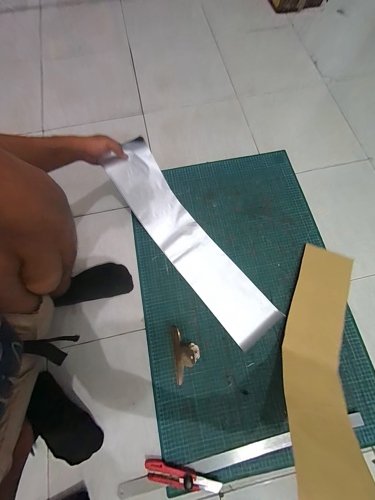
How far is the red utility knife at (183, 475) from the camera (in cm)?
38.2
